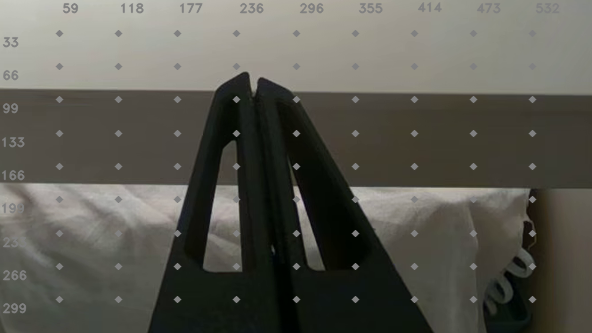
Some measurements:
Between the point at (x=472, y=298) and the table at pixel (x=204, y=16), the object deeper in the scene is the point at (x=472, y=298).
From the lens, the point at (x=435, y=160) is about 44 centimeters away.
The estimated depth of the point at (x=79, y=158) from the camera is 41 centimeters.
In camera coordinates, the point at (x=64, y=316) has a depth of 72 centimeters.
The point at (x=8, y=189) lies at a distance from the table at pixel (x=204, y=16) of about 40 centimeters.
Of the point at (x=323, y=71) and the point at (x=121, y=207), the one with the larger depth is the point at (x=121, y=207).
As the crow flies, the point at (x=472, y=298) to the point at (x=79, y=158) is 52 centimeters.
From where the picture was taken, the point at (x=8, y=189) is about 67 centimeters away.
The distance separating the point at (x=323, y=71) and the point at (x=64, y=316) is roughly 52 centimeters.
